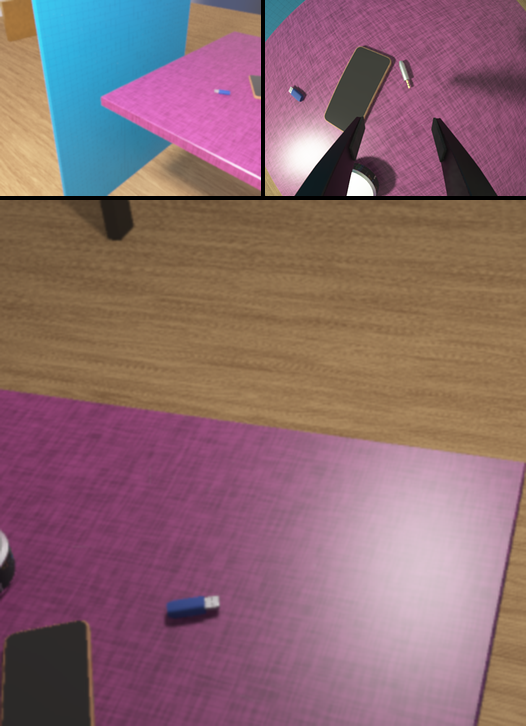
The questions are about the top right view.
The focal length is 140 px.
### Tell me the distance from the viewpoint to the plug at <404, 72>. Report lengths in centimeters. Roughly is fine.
I'd estimate 22cm.

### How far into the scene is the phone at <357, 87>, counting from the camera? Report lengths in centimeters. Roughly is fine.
Maybe 23cm.

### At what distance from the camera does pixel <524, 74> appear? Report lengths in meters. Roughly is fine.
Depth: 0.21m.

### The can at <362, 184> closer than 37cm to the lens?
Yes

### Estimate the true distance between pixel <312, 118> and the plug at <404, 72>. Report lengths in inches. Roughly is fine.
Just about 8in.

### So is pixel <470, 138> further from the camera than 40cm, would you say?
No

